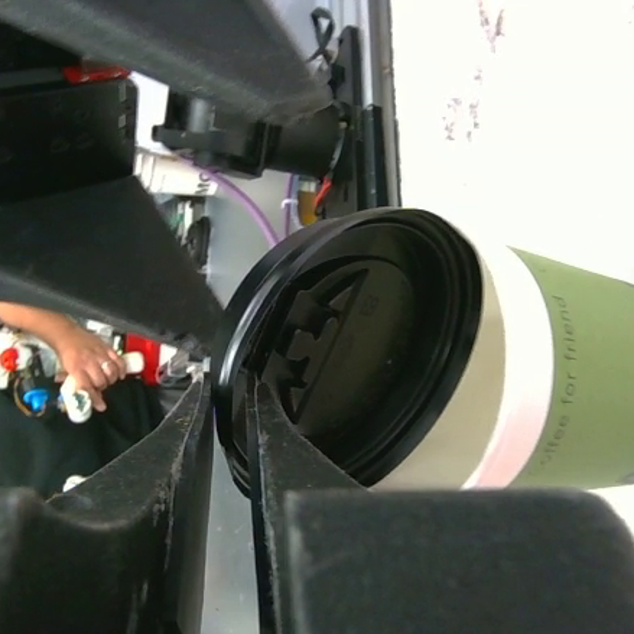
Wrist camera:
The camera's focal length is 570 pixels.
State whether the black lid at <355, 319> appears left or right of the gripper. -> Right.
